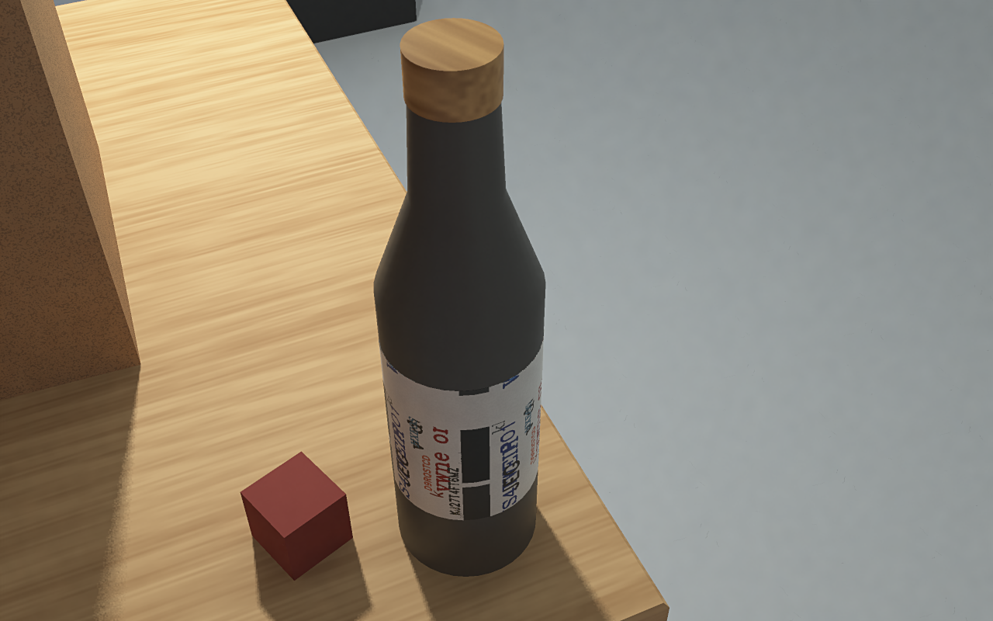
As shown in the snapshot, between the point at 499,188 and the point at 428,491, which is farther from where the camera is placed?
the point at 428,491

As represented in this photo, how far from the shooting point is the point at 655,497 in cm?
125.3

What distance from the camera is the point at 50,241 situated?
47.3 centimetres

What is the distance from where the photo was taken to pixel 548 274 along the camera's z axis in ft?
5.040

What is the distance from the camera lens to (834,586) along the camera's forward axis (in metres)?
1.168

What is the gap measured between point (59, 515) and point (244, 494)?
0.094 m

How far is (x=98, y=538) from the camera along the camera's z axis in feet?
1.519

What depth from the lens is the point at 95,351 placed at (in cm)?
52.2

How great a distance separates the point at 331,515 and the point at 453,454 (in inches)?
3.07

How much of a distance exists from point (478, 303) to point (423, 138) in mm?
59

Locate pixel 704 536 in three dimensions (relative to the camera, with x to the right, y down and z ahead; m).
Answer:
(0.234, 0.255, 1.215)

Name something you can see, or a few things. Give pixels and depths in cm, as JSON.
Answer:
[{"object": "block", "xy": [297, 515], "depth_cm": 43.4}]

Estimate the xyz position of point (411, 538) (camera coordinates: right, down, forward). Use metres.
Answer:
(-0.035, 0.095, 0.448)

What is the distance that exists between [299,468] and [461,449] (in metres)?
0.093

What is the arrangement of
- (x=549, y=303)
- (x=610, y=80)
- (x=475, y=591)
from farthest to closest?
1. (x=610, y=80)
2. (x=549, y=303)
3. (x=475, y=591)

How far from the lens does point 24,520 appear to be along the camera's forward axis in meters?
0.470

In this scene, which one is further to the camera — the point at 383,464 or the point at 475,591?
the point at 383,464

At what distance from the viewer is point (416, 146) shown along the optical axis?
0.324 m
